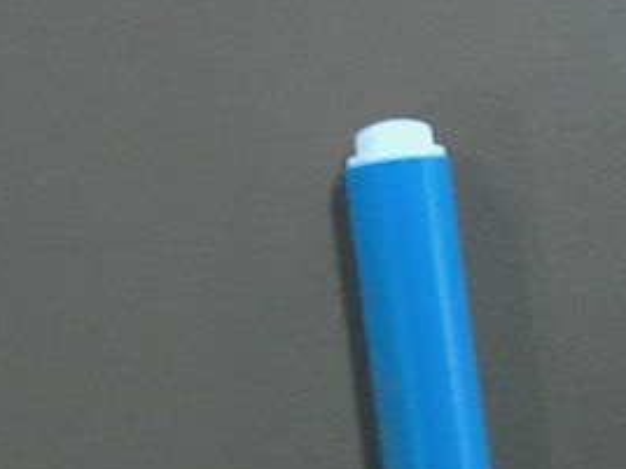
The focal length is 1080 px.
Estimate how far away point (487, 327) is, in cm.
16.8
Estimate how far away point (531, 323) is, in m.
0.168
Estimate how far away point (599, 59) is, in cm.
17.4
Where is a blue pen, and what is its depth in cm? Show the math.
Pixel: (398, 178)
Endpoints: (374, 395), (476, 381)
Span in the image = √((476 - 374)² + (395 - 381)²) = 103 px
Real span ≈ 1.5 cm
Depth = focal length × real span / span in the image = 1080 × 1.5 / 103 = 15.7 cm
